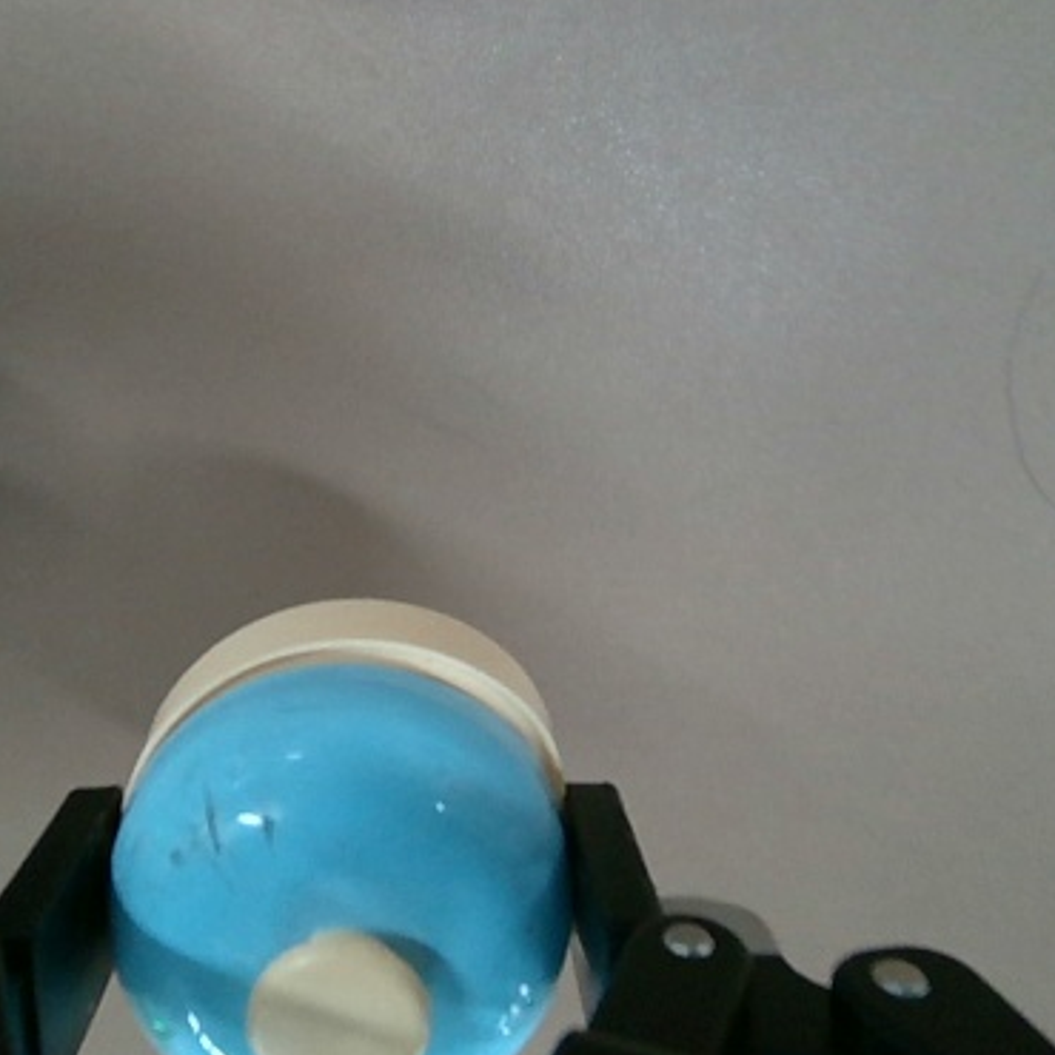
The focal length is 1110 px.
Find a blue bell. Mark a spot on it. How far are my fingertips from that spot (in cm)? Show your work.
Where the fingertips would meet: at (341, 831), depth: about 16.4 cm
Blue bell: at (337, 868), depth: about 12.1 cm
Ahead = object depth - fingertip depth = 12.1 - 16.4 = -4.3 cm
Right of the fingertips: about 0.2 cm
Down from the fingertips: about -1.2 cm
Distance = sqrt(ahead^2 + right^2 + down^2) = sqrt((-4.3)^2 + 0.2^2 + (-1.2)^2) = 4.5 cm
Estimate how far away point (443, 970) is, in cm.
12.1
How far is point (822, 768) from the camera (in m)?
0.244
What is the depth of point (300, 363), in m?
0.220
